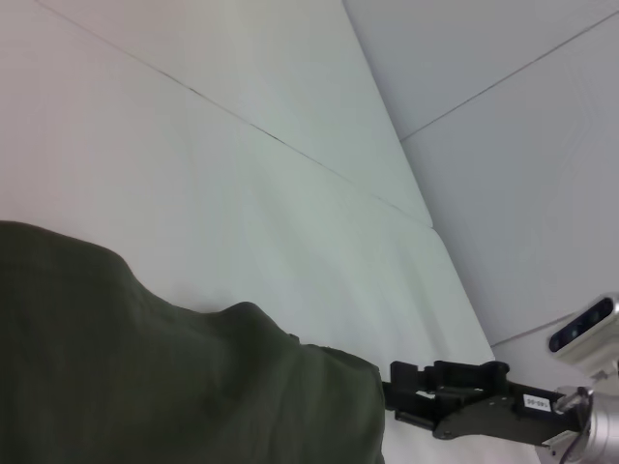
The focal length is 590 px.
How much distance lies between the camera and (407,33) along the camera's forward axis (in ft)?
3.449

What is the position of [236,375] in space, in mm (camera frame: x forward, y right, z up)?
(289, -33, -69)

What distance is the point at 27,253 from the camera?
0.224 m

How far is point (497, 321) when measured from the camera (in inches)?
35.48

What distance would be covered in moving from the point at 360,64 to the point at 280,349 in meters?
0.811

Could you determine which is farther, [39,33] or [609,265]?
[609,265]

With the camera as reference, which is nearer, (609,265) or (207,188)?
(207,188)

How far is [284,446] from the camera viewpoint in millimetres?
294

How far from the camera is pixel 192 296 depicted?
0.352 meters

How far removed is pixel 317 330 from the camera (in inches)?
18.18

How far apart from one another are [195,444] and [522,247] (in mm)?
756

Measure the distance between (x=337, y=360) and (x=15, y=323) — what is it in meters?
0.219

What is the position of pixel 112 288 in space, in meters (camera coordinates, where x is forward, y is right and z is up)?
(0.245, -0.079, -0.022)

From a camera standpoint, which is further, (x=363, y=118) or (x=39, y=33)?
(x=363, y=118)

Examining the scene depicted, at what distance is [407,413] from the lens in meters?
0.478

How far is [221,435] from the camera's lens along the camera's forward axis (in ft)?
0.856

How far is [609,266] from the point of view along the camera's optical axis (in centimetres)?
83.4

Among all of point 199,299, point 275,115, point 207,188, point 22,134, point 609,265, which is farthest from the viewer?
point 609,265

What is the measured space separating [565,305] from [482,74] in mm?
391

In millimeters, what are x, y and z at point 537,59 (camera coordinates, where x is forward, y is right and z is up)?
(926, 364, 275)

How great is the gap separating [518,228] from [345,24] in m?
0.482

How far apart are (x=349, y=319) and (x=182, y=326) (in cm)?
25.5

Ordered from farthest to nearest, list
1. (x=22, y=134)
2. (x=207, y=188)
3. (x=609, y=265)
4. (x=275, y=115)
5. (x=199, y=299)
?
(x=609, y=265)
(x=275, y=115)
(x=207, y=188)
(x=199, y=299)
(x=22, y=134)
